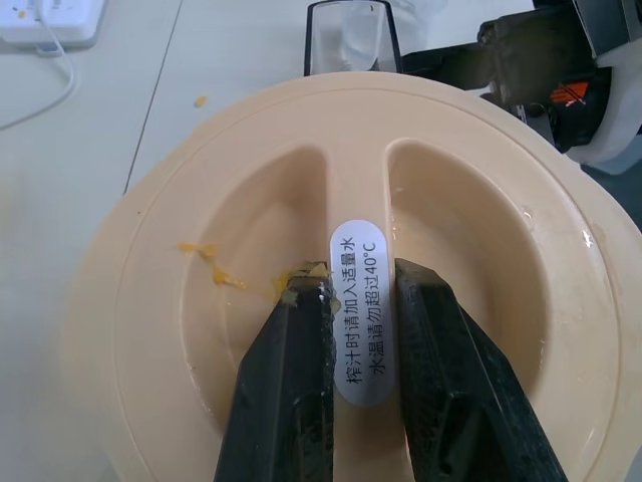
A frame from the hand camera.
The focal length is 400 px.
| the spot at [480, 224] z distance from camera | 0.111 metres |
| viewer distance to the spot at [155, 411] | 0.088 metres |
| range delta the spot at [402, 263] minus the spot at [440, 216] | -0.022 metres |
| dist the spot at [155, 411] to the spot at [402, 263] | 0.066 metres |
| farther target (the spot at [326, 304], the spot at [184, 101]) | the spot at [184, 101] |
